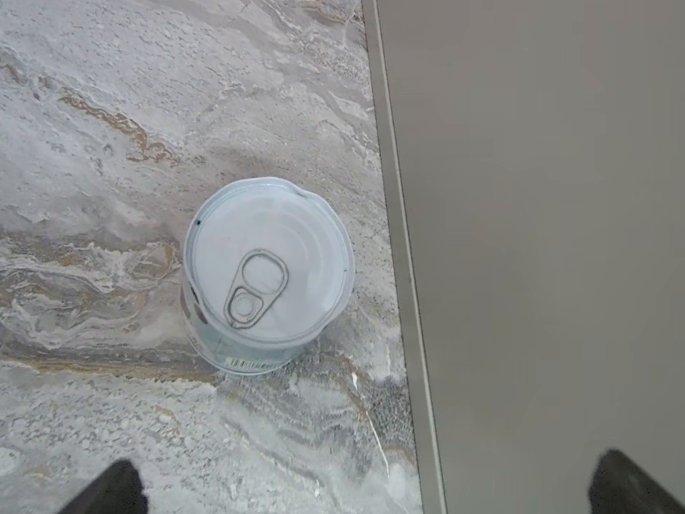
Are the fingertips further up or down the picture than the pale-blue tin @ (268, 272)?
down
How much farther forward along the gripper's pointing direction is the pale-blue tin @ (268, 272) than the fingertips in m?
0.113 m
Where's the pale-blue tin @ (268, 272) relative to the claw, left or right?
left
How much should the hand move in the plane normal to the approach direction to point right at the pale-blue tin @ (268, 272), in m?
left: 0.040 m / down: 0.028 m
